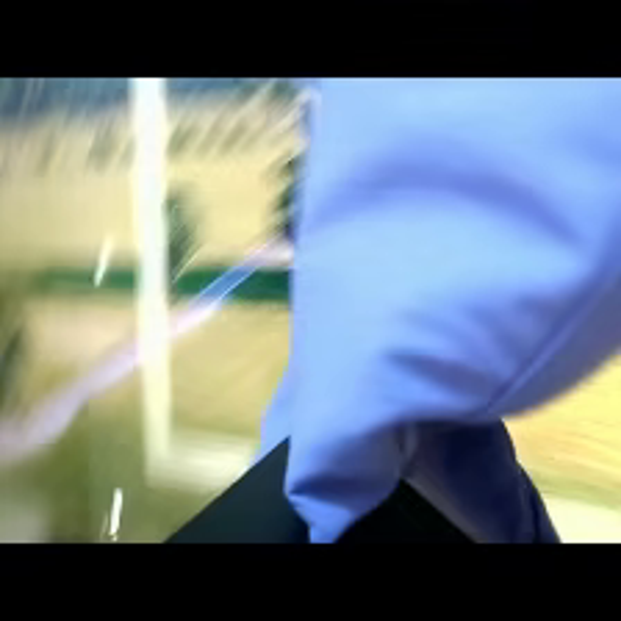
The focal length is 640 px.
What distance separates pixel (264, 494) from the camera, in m? Roughly is fine. Just the number.
=> 0.12
what depth is pixel (278, 494) at
(in m) Roughly is fine. Just the number.
=> 0.12
